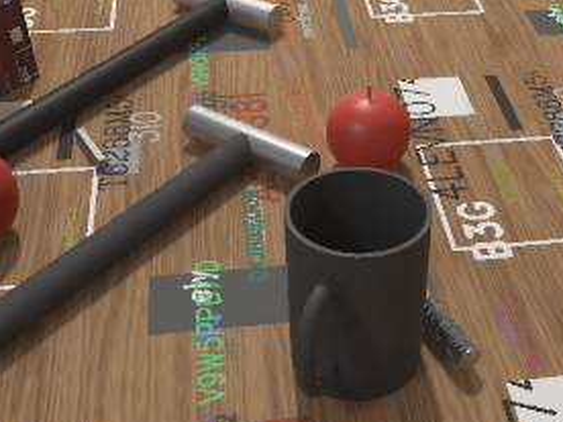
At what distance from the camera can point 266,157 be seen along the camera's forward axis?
2.207 feet

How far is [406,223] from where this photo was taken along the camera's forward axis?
0.506m

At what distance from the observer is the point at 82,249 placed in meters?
0.585

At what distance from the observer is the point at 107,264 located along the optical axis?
0.592 meters
